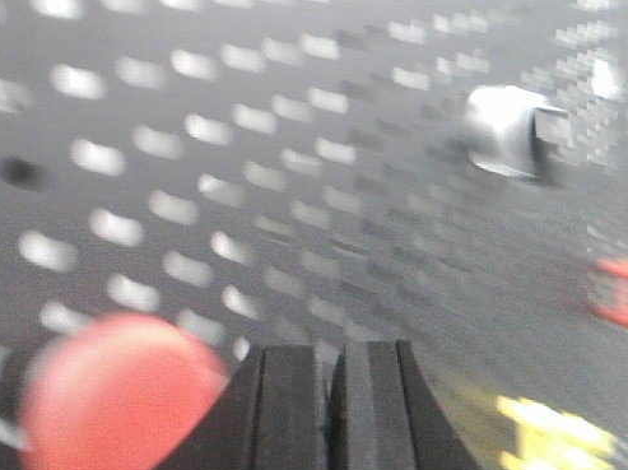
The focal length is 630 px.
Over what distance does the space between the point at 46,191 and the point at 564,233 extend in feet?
0.99

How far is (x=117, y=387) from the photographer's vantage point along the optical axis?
0.445 ft

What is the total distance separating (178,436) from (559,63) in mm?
277

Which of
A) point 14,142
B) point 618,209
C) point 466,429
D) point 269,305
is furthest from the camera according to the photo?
point 618,209

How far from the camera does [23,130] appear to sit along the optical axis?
0.13 meters

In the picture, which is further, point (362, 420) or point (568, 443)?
point (568, 443)

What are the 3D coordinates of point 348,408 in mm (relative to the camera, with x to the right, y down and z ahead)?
(5, 24, 88)

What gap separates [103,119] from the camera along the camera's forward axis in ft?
0.47

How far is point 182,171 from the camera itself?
0.16m

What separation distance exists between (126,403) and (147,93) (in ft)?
0.23

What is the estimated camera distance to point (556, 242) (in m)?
0.35

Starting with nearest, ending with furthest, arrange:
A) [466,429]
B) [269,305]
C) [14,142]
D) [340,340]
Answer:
[14,142] → [269,305] → [340,340] → [466,429]

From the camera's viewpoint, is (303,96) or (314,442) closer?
(314,442)

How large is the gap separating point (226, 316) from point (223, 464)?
9.9cm

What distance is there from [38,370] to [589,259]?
0.35 m

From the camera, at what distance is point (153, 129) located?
5.99 inches

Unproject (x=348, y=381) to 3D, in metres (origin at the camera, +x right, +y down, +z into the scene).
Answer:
(0.005, 0.022, 0.094)

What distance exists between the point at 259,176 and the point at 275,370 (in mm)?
88

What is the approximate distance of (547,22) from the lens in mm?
309

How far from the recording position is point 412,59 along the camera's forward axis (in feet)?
0.75

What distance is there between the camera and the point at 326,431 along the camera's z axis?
0.287ft

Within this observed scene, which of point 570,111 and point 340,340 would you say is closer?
point 340,340

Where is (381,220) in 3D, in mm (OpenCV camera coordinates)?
(24, -5, 222)
